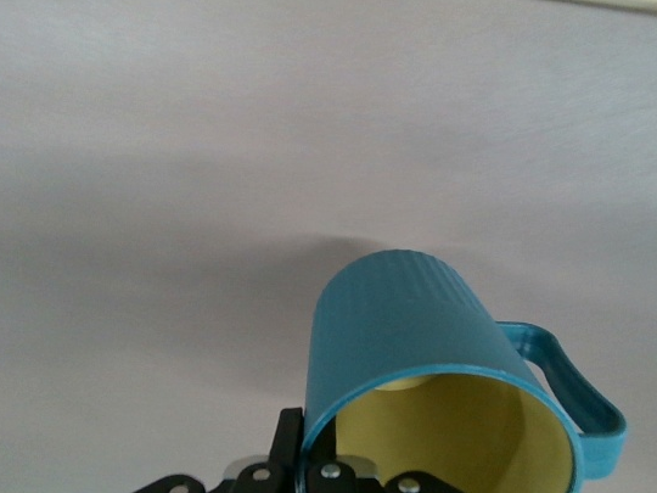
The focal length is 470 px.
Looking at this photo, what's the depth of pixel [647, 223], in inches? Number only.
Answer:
10.0
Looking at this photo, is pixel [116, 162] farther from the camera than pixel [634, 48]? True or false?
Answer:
true
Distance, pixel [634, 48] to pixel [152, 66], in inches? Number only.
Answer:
9.9
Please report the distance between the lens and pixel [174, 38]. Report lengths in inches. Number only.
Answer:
10.0
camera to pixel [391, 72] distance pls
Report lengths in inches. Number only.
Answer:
9.7
